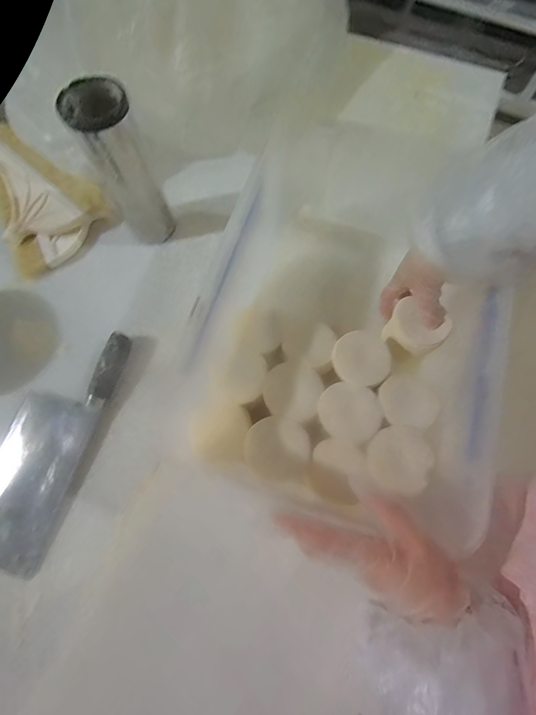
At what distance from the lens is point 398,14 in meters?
1.85

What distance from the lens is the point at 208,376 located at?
0.38 m

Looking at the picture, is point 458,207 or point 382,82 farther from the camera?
point 382,82

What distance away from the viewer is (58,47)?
0.47m

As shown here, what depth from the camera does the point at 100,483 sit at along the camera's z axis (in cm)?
41.7

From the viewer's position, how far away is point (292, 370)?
0.39 metres

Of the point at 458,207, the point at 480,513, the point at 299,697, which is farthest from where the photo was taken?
the point at 299,697

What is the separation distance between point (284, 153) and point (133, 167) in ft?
0.97

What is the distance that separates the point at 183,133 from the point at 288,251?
0.29 metres

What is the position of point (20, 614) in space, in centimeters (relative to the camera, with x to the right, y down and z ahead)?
(-28.3, 29.3, 37.6)

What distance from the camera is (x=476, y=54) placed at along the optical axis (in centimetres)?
196.1

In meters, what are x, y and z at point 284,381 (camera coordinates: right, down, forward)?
(0.020, 0.028, 0.383)

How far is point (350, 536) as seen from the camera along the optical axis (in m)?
0.25

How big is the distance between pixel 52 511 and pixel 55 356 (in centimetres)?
20.5

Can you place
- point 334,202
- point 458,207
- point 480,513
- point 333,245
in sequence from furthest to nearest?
point 334,202 > point 333,245 > point 458,207 > point 480,513

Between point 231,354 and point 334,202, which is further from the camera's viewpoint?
point 334,202

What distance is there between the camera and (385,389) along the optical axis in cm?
37.5

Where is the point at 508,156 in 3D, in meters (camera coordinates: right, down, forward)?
(0.197, -0.165, 0.270)

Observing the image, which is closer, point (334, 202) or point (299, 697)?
point (299, 697)

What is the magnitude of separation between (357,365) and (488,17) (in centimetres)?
223.0

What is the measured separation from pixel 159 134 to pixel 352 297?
41.8 centimetres

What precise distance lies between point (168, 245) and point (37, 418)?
313 mm

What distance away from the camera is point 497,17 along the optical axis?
1546 mm
